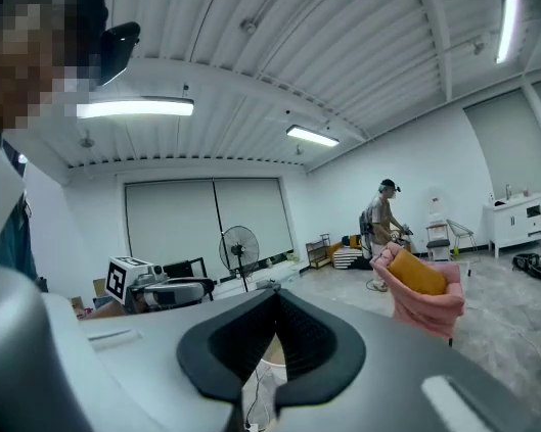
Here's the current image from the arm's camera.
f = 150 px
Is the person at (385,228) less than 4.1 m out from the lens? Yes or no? yes
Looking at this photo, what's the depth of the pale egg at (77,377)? I can't see the pale egg here.
